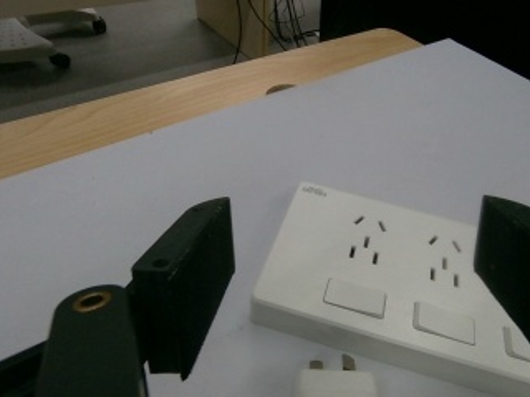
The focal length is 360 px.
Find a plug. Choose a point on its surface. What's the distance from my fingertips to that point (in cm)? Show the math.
Where the fingertips would meet: pixel (347, 222), depth ≈ 11.4 cm
Plug: pixel (322, 382), depth ≈ 13.9 cm
Forward = object depth - fingertip depth = 13.9 - 11.4 = 2.5 cm
Right of the fingertips ≈ -0.7 cm
Down from the fingertips ≈ 6.4 cm
Distance = √(forward² + right² + down²) = √(2.5² + (-0.7)² + 6.4²) = 6.9 cm
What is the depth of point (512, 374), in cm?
16.0
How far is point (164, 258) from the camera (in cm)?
7.0
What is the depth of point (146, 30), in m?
1.701
